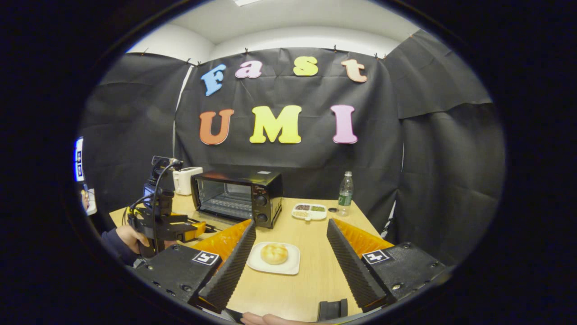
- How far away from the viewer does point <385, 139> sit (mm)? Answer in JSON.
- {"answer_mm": 821}
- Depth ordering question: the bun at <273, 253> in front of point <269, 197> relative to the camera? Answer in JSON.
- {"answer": true}
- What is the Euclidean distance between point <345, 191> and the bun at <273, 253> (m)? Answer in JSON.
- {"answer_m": 0.409}
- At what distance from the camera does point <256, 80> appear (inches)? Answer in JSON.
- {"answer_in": 36.0}
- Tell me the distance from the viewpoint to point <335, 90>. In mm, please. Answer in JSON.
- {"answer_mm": 855}
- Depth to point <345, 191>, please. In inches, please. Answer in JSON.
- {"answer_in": 22.5}
